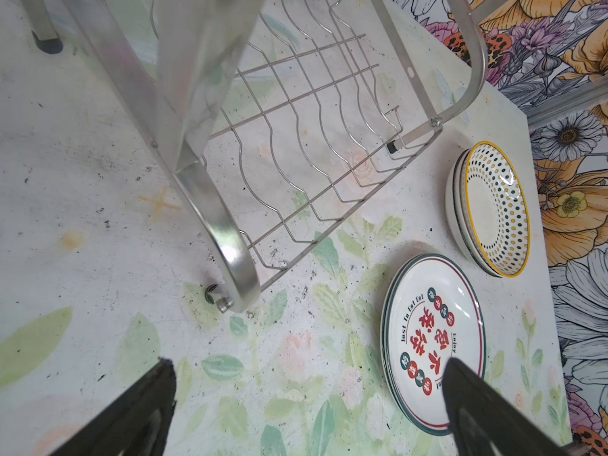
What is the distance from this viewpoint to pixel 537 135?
735mm

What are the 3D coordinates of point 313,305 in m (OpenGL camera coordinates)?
(0.011, -0.077, -0.290)

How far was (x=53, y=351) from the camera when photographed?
7.36 inches

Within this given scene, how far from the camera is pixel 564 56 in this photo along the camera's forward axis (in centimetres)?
56.8

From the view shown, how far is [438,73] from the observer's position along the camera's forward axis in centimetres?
50.8

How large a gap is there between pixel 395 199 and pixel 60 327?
1.204 ft

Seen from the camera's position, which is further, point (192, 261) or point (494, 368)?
point (494, 368)

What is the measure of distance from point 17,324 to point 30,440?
6.8cm

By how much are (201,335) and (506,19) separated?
2.355 feet

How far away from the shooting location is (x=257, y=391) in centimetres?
24.7

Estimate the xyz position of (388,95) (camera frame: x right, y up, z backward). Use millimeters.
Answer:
(132, 192, -412)

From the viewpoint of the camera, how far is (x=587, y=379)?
0.58 meters

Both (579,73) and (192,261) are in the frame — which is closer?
(192,261)

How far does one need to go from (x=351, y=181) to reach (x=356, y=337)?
17.7 centimetres

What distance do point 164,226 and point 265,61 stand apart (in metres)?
0.20

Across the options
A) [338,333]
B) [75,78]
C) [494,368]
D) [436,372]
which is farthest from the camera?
[494,368]

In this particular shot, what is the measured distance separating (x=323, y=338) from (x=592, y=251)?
0.72 metres

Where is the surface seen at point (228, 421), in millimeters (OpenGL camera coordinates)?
(-63, -152, -232)

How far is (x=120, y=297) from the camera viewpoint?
20.9 centimetres

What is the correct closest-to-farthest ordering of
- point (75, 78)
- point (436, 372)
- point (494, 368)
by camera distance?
point (75, 78) → point (436, 372) → point (494, 368)

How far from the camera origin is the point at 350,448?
0.932ft

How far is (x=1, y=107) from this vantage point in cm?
19.5

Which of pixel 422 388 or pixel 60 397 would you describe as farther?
pixel 422 388
